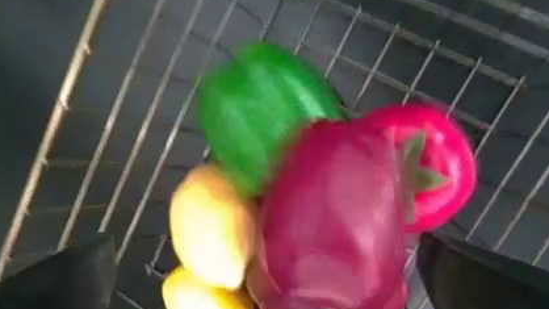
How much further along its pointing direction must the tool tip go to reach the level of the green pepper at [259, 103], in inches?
4.9

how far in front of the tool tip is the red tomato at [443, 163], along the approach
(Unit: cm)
9.0

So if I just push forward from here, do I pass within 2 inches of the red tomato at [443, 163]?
no

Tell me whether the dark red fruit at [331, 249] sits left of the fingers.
no

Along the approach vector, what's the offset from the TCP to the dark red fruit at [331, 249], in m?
0.061

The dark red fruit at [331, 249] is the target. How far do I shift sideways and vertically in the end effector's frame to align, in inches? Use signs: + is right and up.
(1.2, -1.4)

